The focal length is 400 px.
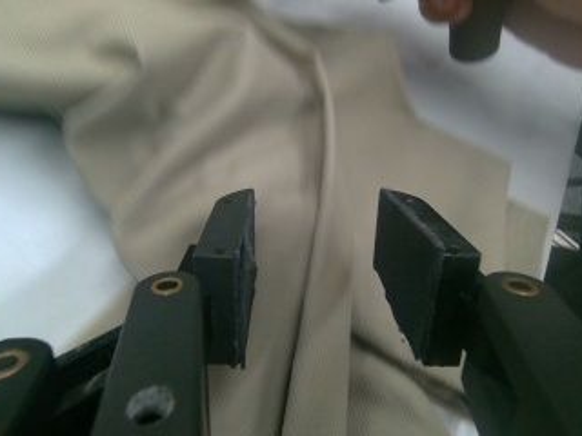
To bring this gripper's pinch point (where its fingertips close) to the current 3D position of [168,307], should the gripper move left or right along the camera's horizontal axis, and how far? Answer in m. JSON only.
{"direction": "left", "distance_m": 0.025}

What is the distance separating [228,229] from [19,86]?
0.298ft

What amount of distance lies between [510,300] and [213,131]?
0.108 metres

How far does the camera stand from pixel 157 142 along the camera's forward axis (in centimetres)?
13.5

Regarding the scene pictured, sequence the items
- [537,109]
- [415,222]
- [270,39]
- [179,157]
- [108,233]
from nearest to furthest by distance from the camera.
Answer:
[415,222] < [108,233] < [179,157] < [270,39] < [537,109]

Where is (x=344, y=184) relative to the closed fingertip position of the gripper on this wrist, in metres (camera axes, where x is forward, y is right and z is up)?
(0.048, 0.016, 0.016)

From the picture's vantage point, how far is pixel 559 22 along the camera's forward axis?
17.9cm

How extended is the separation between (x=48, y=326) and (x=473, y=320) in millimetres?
108

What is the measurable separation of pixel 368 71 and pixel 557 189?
4.81 inches

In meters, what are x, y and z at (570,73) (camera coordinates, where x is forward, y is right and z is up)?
(0.274, 0.190, 0.098)

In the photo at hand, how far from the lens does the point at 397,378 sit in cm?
11.6

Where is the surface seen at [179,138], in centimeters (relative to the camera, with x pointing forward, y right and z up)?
(13.6, -3.9, 2.8)

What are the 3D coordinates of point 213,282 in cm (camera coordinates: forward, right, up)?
(7.3, -1.4, -1.2)

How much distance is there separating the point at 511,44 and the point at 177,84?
22.9 cm

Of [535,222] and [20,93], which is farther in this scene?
[535,222]

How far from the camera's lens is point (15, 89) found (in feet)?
0.387

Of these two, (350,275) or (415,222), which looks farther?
(350,275)

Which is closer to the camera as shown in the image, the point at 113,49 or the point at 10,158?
the point at 10,158

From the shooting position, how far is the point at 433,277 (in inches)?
2.87

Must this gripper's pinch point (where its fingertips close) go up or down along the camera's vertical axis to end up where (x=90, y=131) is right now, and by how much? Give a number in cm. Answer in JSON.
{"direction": "up", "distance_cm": 3.0}

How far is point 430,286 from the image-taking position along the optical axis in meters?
0.074

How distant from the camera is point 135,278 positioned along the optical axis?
0.342 ft

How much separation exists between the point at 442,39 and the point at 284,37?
0.358 feet

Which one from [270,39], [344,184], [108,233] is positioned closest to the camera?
[108,233]

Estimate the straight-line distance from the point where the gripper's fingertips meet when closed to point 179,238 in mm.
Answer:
39

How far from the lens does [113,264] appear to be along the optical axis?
0.106 m

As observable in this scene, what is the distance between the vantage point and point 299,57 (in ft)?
0.598
